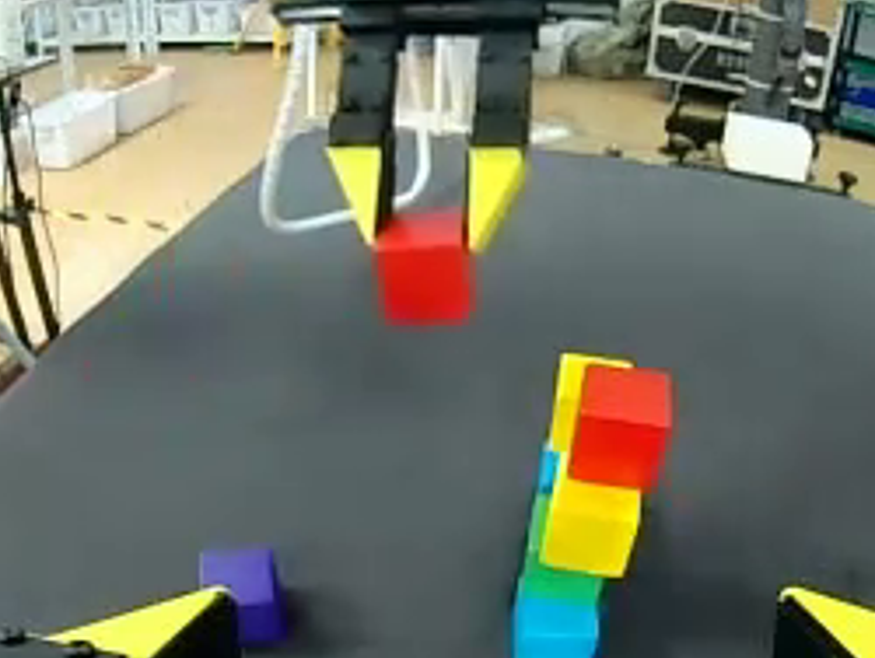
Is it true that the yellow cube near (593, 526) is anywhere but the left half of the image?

yes

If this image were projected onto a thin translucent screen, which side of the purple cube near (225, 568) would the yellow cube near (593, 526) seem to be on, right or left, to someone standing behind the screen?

left

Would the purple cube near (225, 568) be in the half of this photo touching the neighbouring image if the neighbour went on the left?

yes

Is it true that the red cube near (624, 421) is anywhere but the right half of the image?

no

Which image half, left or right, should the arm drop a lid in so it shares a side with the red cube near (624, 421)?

right

